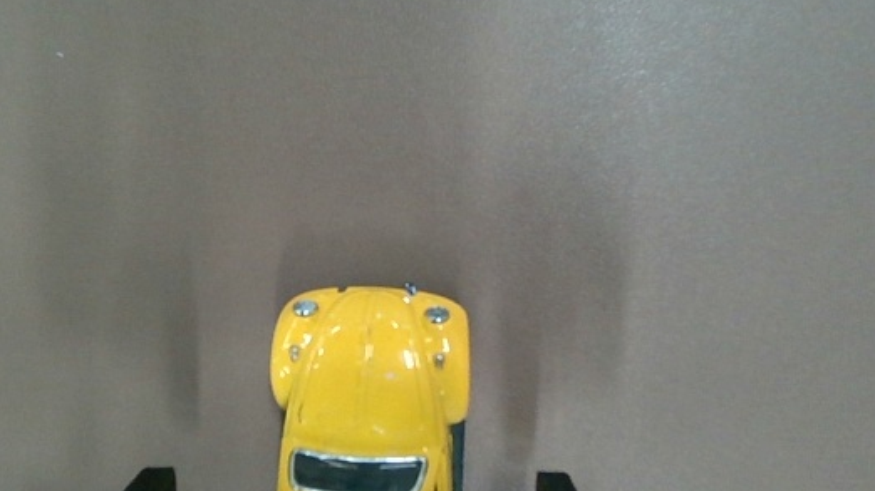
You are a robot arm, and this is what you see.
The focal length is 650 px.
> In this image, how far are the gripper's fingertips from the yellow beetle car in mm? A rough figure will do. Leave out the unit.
42
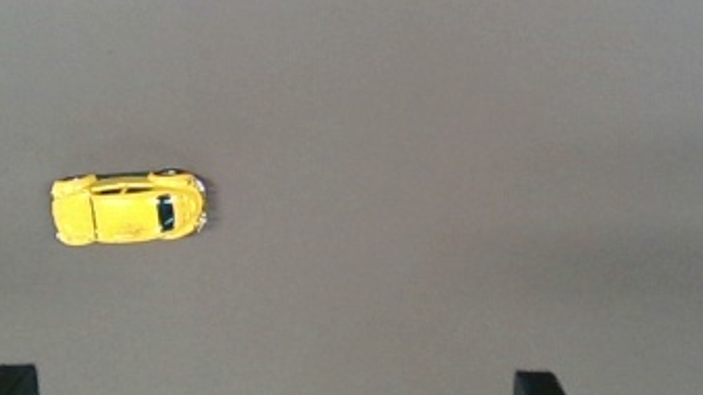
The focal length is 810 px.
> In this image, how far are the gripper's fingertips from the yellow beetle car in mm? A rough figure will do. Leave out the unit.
395
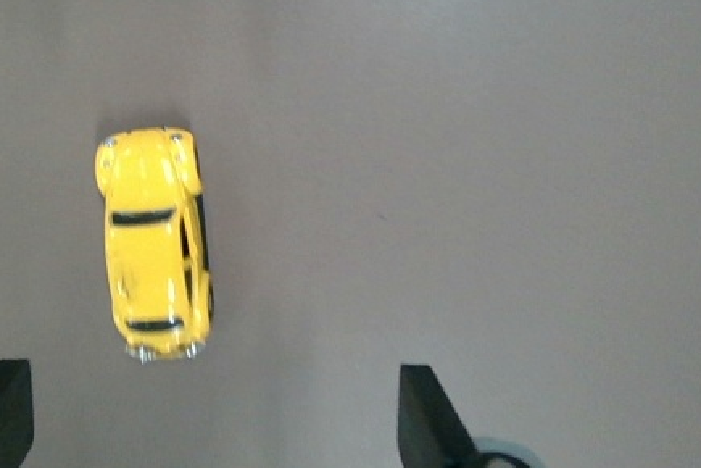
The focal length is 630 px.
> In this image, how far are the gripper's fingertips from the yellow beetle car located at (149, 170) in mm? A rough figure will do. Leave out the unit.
126
